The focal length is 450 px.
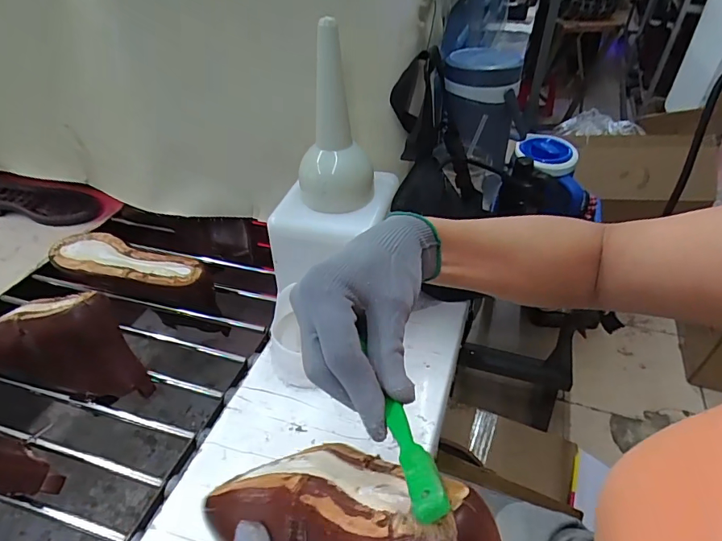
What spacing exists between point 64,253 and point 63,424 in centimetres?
27.1

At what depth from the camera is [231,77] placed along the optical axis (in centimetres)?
55.5

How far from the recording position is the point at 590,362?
1.581m

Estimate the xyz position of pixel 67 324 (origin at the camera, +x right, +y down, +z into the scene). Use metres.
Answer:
(-0.342, 0.063, 0.530)

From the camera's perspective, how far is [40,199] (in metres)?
0.875

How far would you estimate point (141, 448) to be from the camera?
69.8 centimetres

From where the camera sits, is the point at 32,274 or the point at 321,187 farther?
the point at 32,274

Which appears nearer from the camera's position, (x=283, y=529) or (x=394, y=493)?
(x=394, y=493)

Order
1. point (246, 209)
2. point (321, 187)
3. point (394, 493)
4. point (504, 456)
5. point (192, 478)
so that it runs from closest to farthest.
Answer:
point (394, 493), point (192, 478), point (321, 187), point (246, 209), point (504, 456)

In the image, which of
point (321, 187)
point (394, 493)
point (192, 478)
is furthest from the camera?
point (321, 187)

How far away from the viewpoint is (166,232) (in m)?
0.836

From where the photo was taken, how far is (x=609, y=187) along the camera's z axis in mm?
1185

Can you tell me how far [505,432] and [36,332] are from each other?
94.2cm

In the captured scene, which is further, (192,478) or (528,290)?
(192,478)

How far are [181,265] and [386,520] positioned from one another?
1.859 feet

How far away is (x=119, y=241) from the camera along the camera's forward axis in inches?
27.22

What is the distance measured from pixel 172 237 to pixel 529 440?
0.886 metres

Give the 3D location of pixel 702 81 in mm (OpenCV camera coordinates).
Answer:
(1414, -783, 1860)

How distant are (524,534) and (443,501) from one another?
398mm

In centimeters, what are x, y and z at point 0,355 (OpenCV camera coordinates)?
(-45.9, 10.8, 58.0)

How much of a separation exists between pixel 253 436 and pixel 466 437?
0.699 meters

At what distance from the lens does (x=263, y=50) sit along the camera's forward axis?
0.505 m

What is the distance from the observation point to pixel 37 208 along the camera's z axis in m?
0.865
